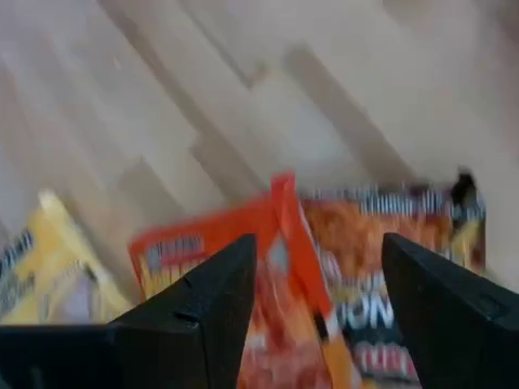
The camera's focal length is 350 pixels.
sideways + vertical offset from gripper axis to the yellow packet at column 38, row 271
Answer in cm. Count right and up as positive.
-18.8, -7.9
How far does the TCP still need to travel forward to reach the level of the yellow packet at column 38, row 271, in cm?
11.0
